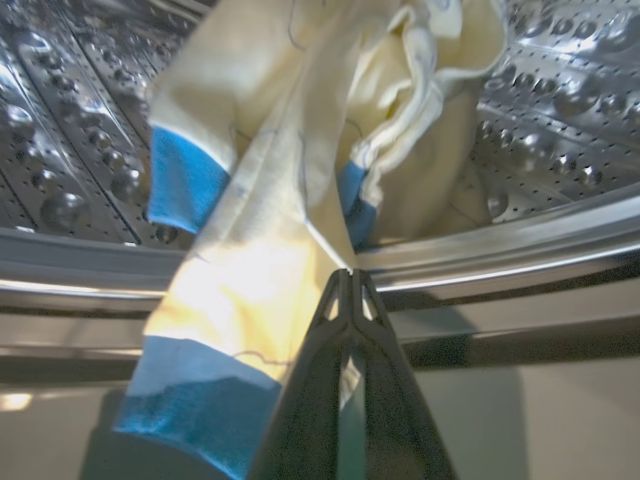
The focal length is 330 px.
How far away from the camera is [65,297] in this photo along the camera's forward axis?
0.402ft

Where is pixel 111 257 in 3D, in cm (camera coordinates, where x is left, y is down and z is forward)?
(8.3, 0.7, 13.6)

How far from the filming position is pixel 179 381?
11.3cm

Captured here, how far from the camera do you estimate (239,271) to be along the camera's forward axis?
4.45 inches

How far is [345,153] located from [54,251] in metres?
0.119

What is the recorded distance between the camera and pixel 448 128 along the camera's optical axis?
0.582 ft

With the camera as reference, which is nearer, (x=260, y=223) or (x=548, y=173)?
(x=260, y=223)

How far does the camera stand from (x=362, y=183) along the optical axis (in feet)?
0.470

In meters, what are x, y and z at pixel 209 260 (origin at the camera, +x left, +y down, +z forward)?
(0.037, 0.007, 0.113)

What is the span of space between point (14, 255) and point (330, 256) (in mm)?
116

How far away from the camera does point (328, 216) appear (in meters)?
0.114

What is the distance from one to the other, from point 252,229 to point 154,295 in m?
0.049

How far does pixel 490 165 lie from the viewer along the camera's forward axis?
22.7cm

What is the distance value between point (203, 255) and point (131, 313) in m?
0.042

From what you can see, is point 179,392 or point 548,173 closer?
point 179,392

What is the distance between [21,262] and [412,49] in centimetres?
16.6

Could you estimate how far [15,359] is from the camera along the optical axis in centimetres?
11.4

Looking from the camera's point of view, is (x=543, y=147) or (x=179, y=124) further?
(x=543, y=147)

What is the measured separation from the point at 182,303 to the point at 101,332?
35 millimetres

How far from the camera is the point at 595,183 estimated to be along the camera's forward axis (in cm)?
18.8

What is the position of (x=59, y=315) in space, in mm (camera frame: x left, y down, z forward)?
(94, 27, 123)
